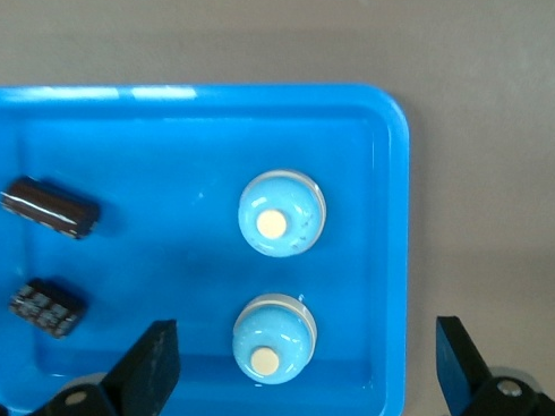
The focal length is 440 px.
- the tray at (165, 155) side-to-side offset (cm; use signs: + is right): -11.7
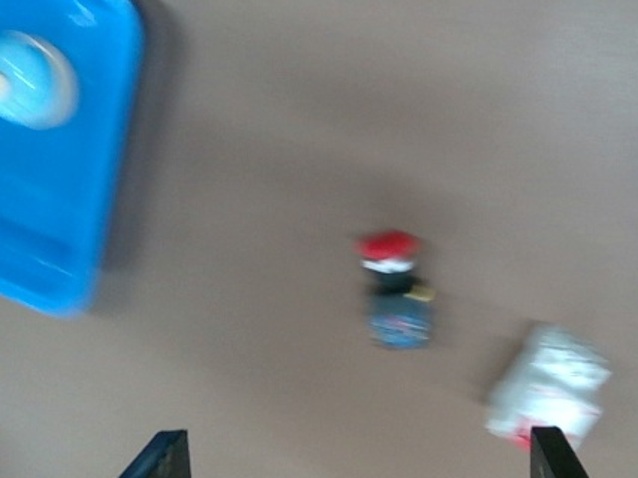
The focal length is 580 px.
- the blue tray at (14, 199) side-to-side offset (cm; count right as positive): -30.1
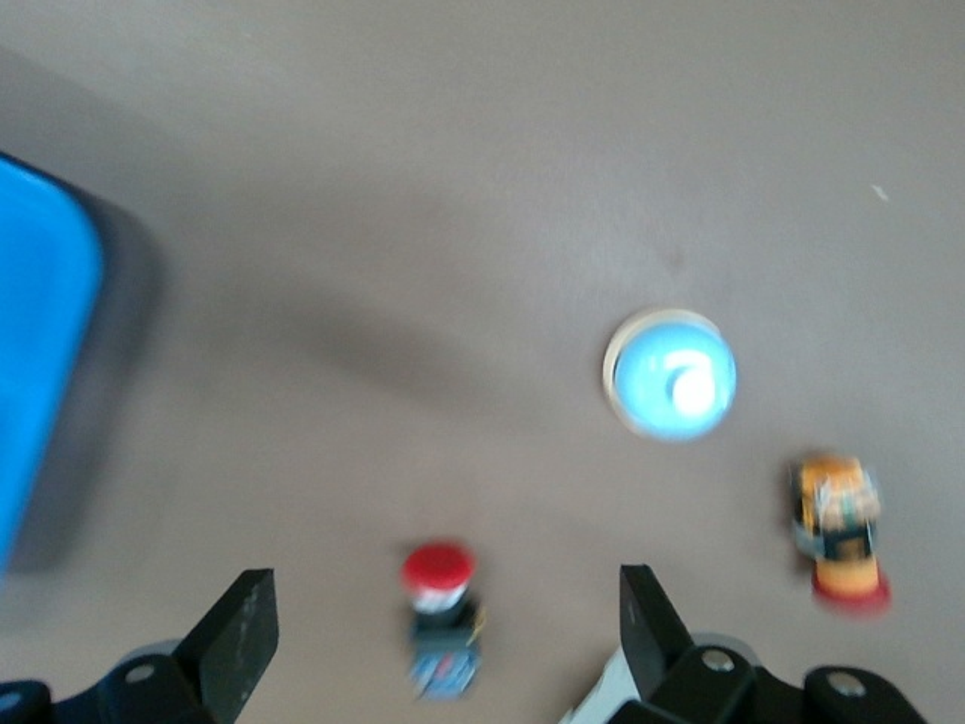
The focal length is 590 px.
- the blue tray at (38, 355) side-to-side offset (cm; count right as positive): -19.5
